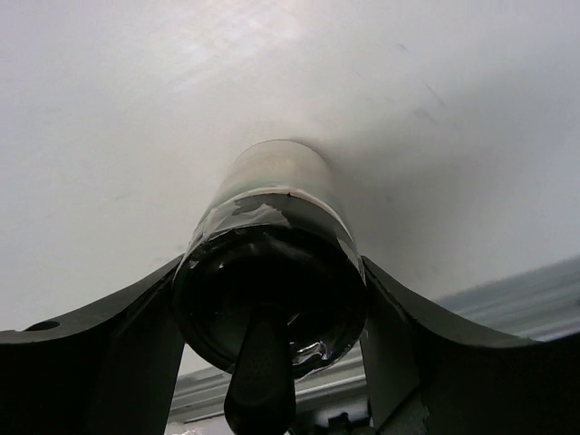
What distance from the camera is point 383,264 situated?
0.808ft

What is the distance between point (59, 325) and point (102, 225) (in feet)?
0.66

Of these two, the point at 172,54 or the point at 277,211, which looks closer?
the point at 277,211

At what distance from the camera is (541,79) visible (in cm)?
19.4

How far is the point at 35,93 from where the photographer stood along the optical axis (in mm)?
221

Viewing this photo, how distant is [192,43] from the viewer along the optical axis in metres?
0.20

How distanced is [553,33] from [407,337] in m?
0.20

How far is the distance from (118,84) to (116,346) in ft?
0.62

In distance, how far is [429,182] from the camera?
0.727 feet

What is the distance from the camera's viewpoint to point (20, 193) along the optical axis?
249 millimetres

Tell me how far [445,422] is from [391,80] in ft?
0.60

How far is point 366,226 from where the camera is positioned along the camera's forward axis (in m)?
0.24

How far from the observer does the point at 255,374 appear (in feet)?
0.26

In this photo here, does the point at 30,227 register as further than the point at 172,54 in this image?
Yes

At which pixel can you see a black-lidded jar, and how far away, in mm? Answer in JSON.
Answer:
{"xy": [272, 218], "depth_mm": 100}

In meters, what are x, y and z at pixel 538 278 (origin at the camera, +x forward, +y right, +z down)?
(0.247, 0.175, 0.039)

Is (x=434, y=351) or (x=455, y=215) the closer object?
(x=434, y=351)

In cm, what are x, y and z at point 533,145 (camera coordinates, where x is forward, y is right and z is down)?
(20.8, 14.4, -4.6)
